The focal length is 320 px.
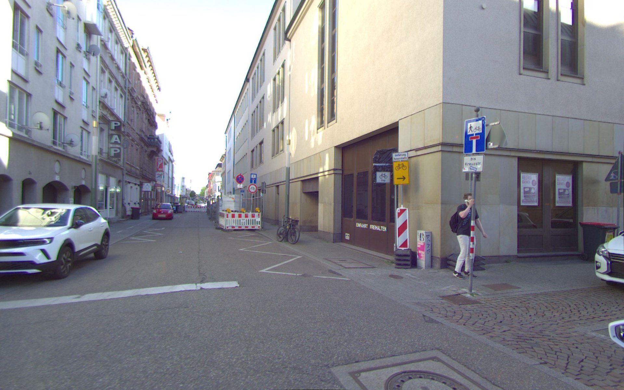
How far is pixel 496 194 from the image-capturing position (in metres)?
8.47

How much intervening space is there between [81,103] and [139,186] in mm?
18649

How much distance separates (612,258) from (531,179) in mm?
3269

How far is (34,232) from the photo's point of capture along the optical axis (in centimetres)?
642

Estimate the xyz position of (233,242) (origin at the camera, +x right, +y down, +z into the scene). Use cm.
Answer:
(-323, 173, 1282)

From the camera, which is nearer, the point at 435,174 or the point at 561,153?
the point at 435,174

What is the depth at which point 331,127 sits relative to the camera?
1429cm

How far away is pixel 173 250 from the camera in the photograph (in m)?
10.5

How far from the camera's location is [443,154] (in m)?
8.01

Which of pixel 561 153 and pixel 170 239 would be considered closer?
pixel 561 153

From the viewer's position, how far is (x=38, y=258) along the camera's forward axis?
6289 millimetres

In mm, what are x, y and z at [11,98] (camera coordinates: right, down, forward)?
(-10281, -3206, 10857)

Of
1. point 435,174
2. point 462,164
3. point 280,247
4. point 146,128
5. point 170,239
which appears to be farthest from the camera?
point 146,128

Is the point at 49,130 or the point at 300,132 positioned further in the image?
the point at 300,132

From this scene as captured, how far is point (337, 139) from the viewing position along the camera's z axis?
13.7 m

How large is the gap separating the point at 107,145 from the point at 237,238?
11.7m

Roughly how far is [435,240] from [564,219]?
182 inches

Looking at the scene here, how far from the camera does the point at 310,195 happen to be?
747 inches

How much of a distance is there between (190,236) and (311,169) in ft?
21.8

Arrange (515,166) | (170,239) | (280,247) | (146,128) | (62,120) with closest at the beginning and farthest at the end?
(515,166), (280,247), (170,239), (62,120), (146,128)

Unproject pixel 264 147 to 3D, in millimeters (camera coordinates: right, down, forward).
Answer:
(-4424, -4256, 28380)

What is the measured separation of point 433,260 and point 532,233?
3297mm

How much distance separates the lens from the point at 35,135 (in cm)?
1234
